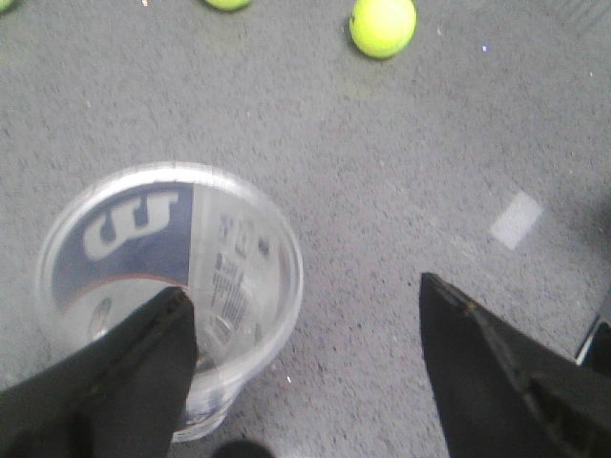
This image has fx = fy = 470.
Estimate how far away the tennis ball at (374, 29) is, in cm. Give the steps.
True span ≈ 6.1 cm
Edge pixels: (350, 29), (413, 29)
Span in pixels = 413 − 350 = 63 px
Distance from the camera = focal length × true span / span in pixels = 470 × 6.1 / 63 = 45.5 cm
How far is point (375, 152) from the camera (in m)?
0.425
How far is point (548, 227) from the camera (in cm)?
43.7
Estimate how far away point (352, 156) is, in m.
0.415
